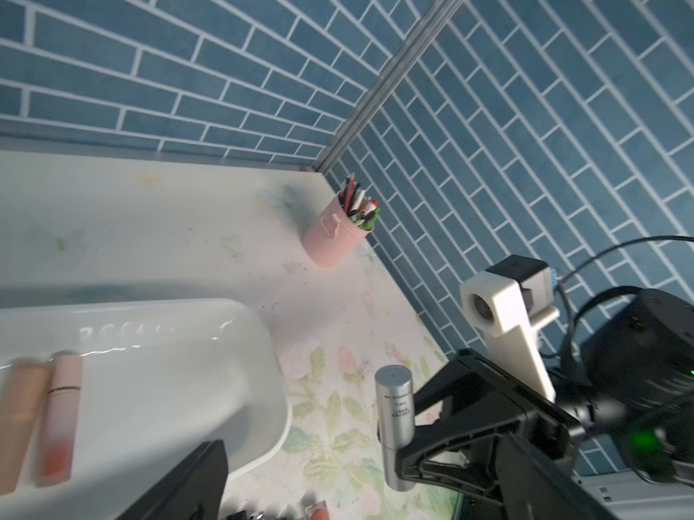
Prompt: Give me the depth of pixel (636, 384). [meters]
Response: Depth: 0.174 meters.

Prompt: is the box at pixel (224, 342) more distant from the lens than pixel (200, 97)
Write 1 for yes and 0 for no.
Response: 0

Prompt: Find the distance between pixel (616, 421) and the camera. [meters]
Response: I'd say 0.183 meters.

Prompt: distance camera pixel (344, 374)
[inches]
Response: About 18.2 inches.

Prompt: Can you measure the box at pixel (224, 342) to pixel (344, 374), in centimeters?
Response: I get 19.3 centimeters.

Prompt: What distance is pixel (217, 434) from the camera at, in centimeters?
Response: I'd estimate 30.5 centimeters.

